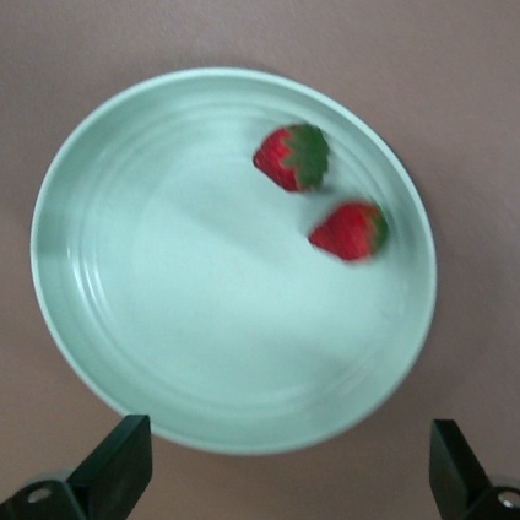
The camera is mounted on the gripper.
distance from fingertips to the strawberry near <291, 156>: 12 cm
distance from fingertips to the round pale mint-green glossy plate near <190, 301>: 12 cm
